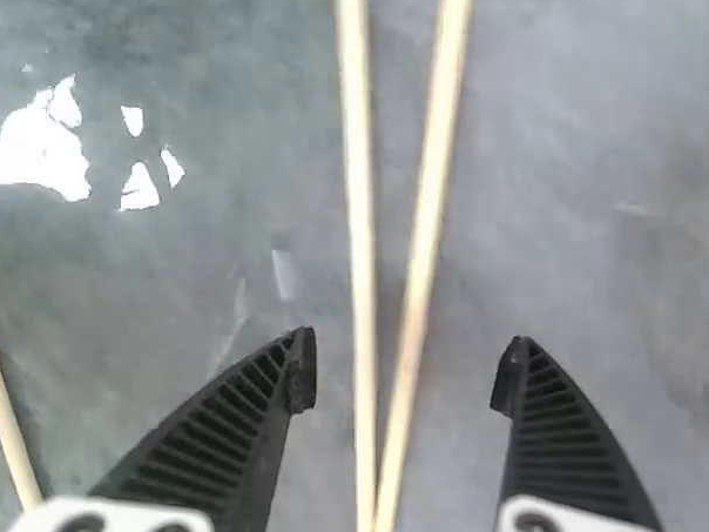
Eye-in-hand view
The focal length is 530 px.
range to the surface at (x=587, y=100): 14 cm.
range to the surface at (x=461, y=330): 16 cm.
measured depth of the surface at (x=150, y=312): 16 cm.
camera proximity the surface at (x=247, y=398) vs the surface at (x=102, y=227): The surface at (x=247, y=398).
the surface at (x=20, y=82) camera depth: 14 cm.
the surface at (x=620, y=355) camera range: 16 cm.
